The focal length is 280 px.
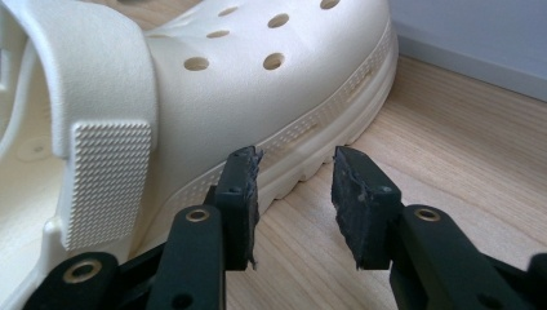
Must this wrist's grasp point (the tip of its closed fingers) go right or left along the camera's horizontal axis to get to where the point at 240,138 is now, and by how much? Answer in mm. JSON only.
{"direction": "left", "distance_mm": 20}

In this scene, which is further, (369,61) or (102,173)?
(369,61)

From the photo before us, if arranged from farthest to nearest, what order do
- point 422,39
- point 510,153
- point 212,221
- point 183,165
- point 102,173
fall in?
point 422,39, point 510,153, point 183,165, point 102,173, point 212,221

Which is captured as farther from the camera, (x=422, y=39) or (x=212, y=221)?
(x=422, y=39)

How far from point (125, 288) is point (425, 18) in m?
0.194

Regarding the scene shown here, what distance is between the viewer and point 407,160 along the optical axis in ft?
0.447

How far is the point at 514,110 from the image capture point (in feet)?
0.443

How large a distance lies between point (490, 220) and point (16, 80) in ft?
0.703

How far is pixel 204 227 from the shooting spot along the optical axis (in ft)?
0.207

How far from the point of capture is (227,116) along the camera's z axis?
4.21 inches

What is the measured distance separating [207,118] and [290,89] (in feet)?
0.118

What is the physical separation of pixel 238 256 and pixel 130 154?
0.047 metres

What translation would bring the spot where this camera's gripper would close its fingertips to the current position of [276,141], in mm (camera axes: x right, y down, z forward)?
(-7, -12, 7)

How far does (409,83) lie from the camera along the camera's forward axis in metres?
0.156

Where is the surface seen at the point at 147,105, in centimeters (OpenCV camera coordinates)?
(-4.0, -1.6, 8.9)

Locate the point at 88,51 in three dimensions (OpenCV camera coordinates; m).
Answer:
(-0.054, -0.030, 0.081)

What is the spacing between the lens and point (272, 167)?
116 mm

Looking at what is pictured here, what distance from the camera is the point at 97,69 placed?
81mm

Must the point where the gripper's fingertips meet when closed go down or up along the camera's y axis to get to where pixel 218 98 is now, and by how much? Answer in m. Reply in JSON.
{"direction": "up", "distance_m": 0.027}

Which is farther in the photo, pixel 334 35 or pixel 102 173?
pixel 334 35

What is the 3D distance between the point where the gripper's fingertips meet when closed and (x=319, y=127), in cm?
2.9

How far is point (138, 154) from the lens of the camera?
0.089 meters

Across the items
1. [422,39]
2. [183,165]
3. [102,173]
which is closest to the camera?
[102,173]

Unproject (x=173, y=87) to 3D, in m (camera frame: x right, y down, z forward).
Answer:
(-0.035, -0.023, 0.097)

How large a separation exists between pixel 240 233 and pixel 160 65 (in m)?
0.065

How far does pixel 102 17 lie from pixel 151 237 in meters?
0.073

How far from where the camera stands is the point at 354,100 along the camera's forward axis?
0.134 m
